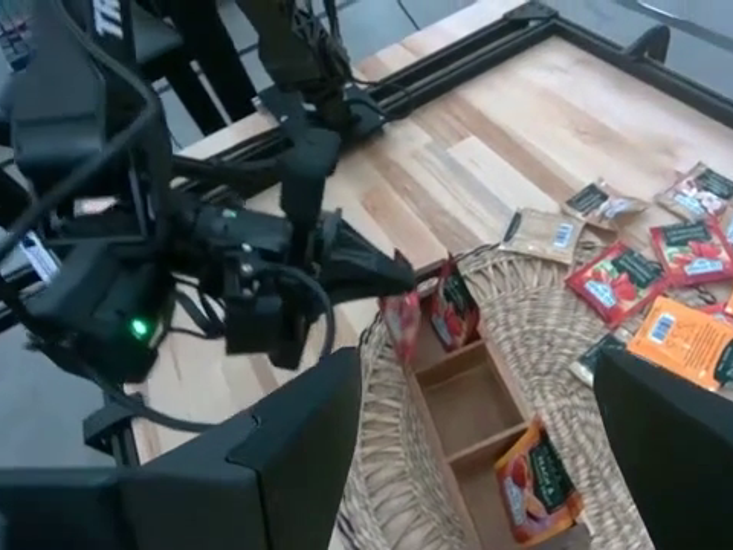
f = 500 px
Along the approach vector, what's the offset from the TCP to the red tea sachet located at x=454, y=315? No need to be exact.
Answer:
291 mm
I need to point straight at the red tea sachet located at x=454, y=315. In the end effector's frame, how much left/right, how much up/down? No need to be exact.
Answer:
8 mm to the right, 124 mm down
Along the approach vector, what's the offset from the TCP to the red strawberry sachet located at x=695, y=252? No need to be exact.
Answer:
359 mm
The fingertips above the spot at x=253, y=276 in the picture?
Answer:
no
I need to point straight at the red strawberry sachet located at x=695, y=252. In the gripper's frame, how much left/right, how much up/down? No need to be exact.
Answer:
244 mm to the right, 89 mm down
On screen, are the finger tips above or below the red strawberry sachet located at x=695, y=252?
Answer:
below
